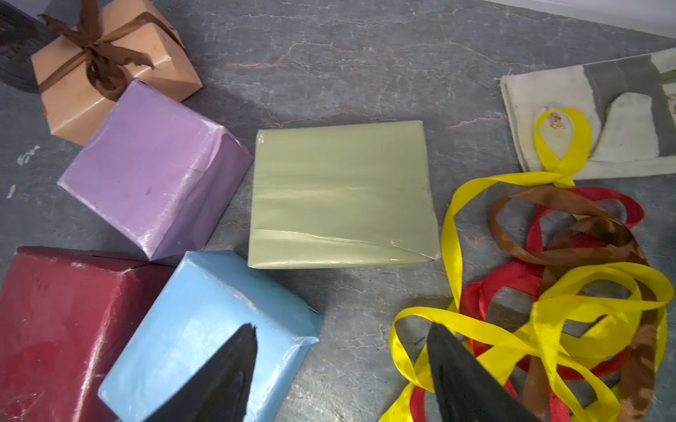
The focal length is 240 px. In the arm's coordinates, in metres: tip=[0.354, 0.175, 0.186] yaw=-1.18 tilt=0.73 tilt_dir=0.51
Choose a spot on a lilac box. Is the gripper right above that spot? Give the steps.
Lilac box: pixel (157, 171)
Where the gripper would land: (358, 297)
Offset right in the picture ≈ -0.192 m
Offset up in the picture ≈ 0.112 m
Picture right, in the arm's axes = (cos(yaw), sin(yaw)) = (cos(-1.18), sin(-1.18)) = (0.381, -0.925)
Picture up, in the arm's axes = (-sin(yaw), cos(yaw)) = (0.925, 0.381)
Move = offset right × picture right + offset up × picture up = -0.192 × (0.381, -0.925) + 0.112 × (0.925, 0.381) = (0.030, 0.220) m
New position = tip + move = (0.354, 0.175) + (0.030, 0.220) = (0.384, 0.395) m
Length of the move = √(0.030² + 0.220²) = 0.222 m
Lined up (within 0.02 m)? 0.222 ≥ 0.02, so no
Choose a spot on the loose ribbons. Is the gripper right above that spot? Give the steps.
Loose ribbons: pixel (570, 256)
Where the gripper would land: (358, 297)
Offset right in the picture ≈ 0.213 m
Offset up in the picture ≈ 0.040 m
Picture right, in the arm's axes = (cos(yaw), sin(yaw)) = (cos(-1.18), sin(-1.18)) = (0.381, -0.925)
Picture up, in the arm's axes = (-sin(yaw), cos(yaw)) = (0.925, 0.381)
Move = offset right × picture right + offset up × picture up = 0.213 × (0.381, -0.925) + 0.040 × (0.925, 0.381) = (0.118, -0.182) m
New position = tip + move = (0.354, 0.175) + (0.118, -0.182) = (0.472, -0.007) m
Length of the move = √(0.118² + (-0.182)²) = 0.217 m
Lined up (within 0.02 m)? 0.217 ≥ 0.02, so no
